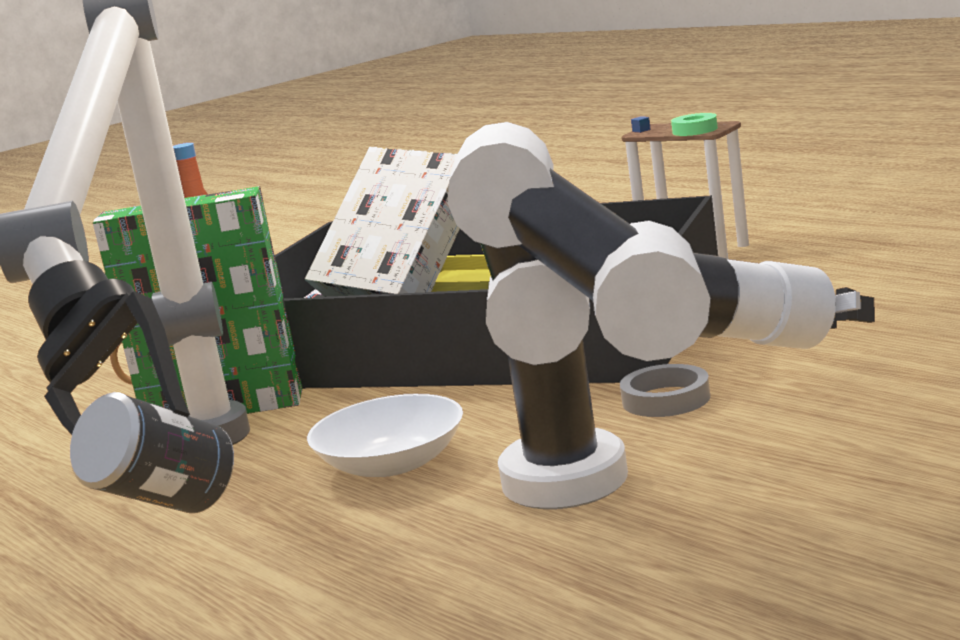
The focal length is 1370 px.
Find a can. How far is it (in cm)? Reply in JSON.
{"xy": [151, 454], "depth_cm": 102.3}
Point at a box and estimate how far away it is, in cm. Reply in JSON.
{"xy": [389, 227], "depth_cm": 178.1}
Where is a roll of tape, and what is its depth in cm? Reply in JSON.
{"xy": [665, 401], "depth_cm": 148.4}
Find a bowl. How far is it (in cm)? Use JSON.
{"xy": [386, 434], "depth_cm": 153.7}
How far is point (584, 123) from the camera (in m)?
3.295
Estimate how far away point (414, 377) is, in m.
1.701
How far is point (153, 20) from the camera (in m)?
1.502
